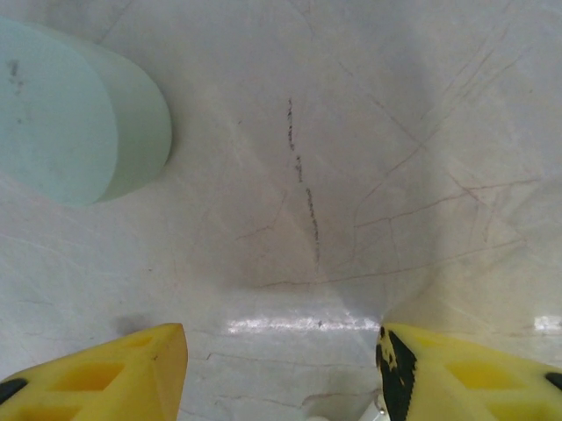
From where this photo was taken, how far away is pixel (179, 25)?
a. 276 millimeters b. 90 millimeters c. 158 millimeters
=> b
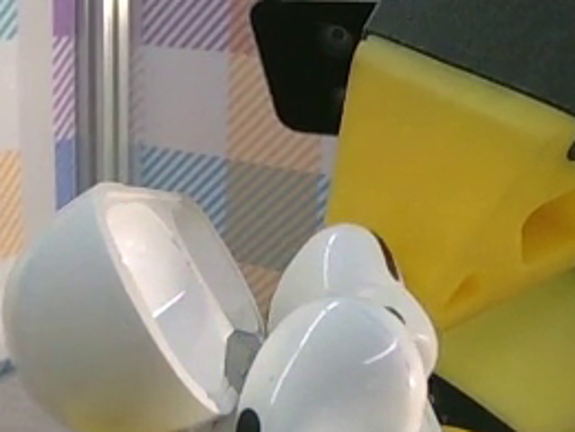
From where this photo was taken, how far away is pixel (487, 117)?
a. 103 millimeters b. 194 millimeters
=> a
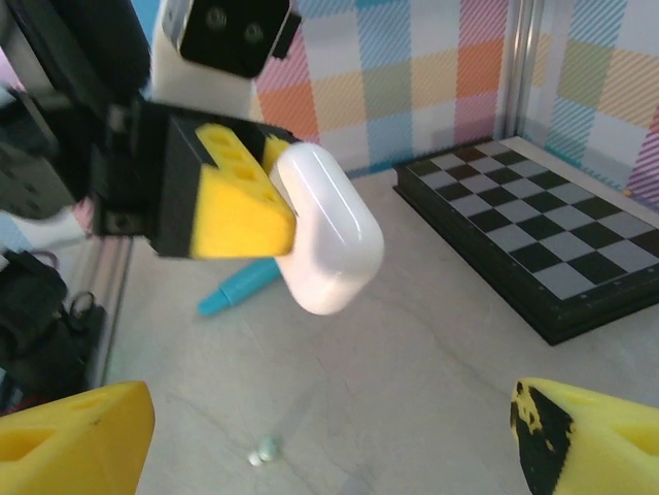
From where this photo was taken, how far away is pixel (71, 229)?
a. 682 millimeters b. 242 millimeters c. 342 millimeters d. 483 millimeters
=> a
